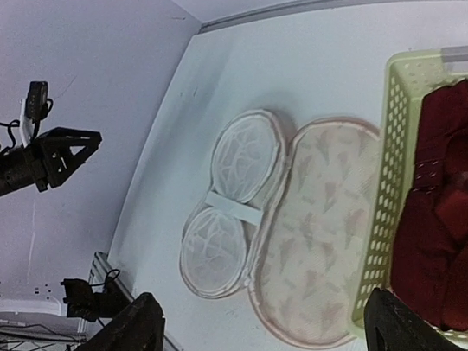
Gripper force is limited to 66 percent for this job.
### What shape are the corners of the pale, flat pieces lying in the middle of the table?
Rounded

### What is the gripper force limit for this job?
The gripper force is limited to 66 percent.

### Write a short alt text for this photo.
A wrist camera looks down at a white table with a pale green bin holding dark red fabric beside flat, rounded translucent pieces.

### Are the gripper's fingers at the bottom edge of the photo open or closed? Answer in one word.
Open

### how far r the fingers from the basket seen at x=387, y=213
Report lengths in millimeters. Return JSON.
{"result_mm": 231}

